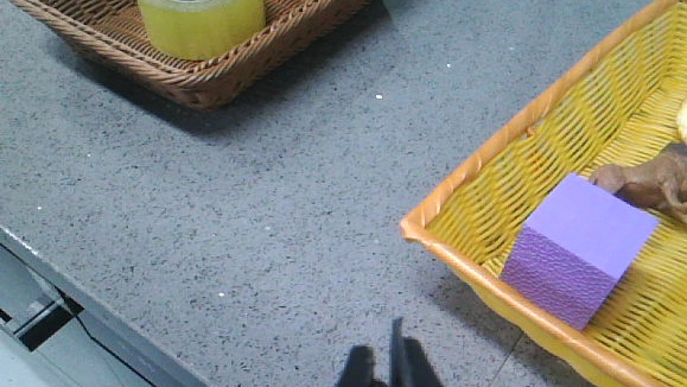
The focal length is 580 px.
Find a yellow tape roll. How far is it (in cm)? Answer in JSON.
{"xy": [202, 4], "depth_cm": 49.8}
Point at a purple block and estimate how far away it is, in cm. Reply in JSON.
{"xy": [581, 239], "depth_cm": 33.1}
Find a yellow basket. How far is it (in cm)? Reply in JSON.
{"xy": [670, 343], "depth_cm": 36.3}
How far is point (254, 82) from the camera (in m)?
0.528
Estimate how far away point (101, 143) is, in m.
0.479
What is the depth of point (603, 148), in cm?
47.7
